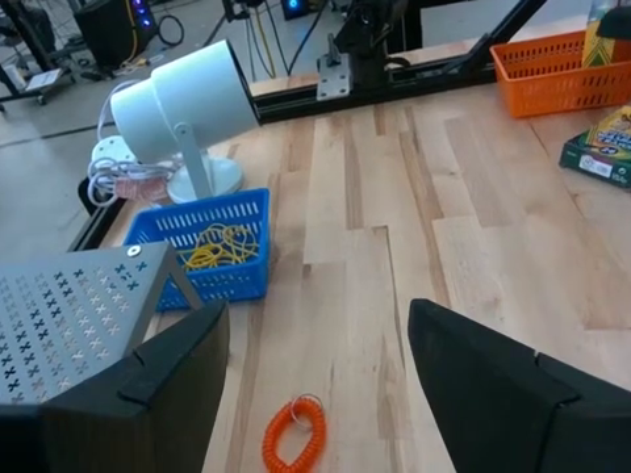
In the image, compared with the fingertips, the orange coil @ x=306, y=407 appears lower.
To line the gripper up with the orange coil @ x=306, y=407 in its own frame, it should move 0.3 in to the right and 6.6 in down.
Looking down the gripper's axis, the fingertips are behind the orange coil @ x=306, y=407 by 6.1 in.
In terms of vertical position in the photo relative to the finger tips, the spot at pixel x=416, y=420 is further down.
